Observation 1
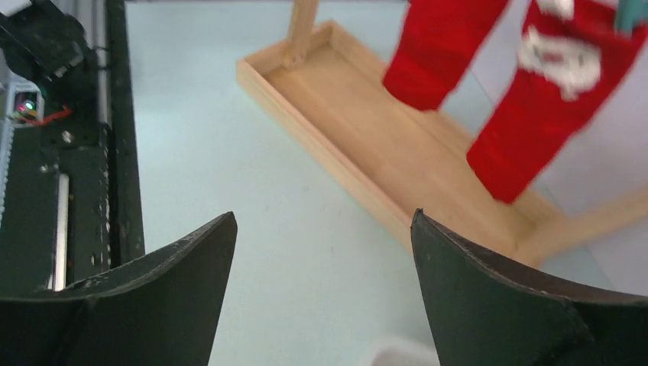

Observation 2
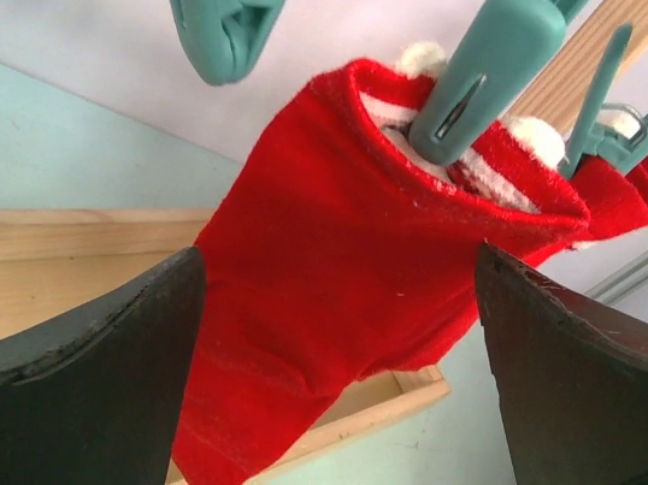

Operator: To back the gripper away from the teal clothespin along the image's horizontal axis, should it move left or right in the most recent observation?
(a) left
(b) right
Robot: (a)
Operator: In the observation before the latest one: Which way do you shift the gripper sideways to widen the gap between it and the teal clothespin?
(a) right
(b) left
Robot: (b)
